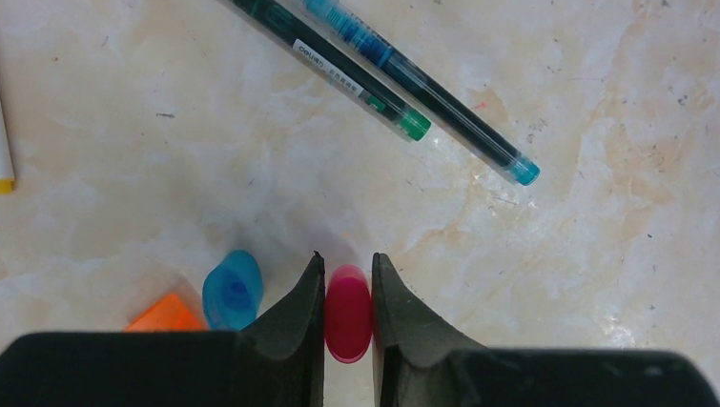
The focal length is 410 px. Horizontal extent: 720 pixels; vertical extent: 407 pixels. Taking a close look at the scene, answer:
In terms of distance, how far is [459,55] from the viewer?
16.5 centimetres

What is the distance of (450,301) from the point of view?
6.90 inches

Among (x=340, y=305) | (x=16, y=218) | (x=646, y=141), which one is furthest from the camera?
(x=646, y=141)

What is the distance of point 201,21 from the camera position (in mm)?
151

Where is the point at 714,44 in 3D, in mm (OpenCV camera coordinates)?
(153, -69, 180)

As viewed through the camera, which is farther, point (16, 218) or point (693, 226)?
point (693, 226)

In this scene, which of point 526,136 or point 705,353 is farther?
point 705,353

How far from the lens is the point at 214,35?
0.498 feet

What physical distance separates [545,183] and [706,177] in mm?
77

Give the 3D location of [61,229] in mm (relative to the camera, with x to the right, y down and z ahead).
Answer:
(-112, 10, 151)

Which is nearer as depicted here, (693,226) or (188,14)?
(188,14)

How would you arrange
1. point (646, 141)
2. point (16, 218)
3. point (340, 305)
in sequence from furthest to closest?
point (646, 141), point (16, 218), point (340, 305)

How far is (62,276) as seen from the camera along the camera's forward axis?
153mm

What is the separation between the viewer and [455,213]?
0.172 metres

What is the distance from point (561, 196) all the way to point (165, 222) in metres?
0.163

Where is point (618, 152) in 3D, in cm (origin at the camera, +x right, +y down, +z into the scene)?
(11.1, -2.2, 17.9)

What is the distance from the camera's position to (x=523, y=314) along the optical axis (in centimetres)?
18.1

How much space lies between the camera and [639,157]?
0.180m

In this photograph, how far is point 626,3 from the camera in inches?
6.79

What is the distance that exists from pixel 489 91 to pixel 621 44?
0.201 feet

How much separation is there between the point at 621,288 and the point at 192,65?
0.670 ft

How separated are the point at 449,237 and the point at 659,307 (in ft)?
0.353

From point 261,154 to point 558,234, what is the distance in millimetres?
130
